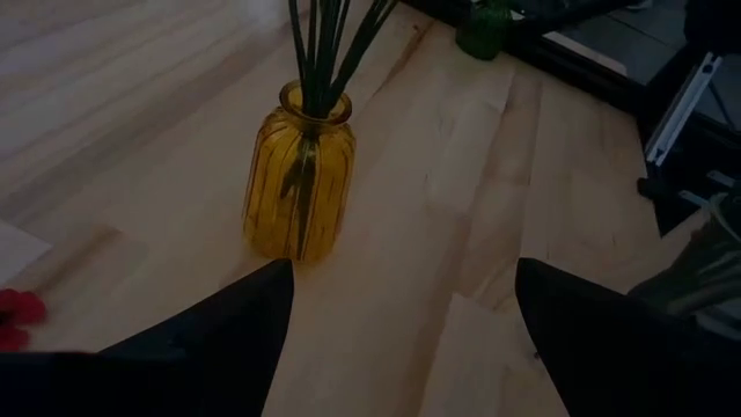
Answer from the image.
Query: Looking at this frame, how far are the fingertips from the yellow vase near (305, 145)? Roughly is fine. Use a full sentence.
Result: The yellow vase near (305, 145) sits 11 centimeters from the gripper's fingertips.
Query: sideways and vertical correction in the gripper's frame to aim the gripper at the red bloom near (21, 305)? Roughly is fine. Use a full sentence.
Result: To line the gripper up with the red bloom near (21, 305) in its own frame, it should move 19 centimeters to the left and 6 centimeters down.
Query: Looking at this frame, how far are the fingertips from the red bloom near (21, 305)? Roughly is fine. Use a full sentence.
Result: The red bloom near (21, 305) sits 21 centimeters from the gripper's fingertips.
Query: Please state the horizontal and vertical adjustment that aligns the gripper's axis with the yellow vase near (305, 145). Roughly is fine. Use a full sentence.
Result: To line the gripper up with the yellow vase near (305, 145) in its own frame, it should move 5 centimeters to the left and 2 centimeters up.
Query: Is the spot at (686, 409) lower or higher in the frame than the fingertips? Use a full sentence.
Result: In the frame, the spot at (686, 409) appears lower than the fingertips.
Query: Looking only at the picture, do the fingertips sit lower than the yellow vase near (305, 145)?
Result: Yes.
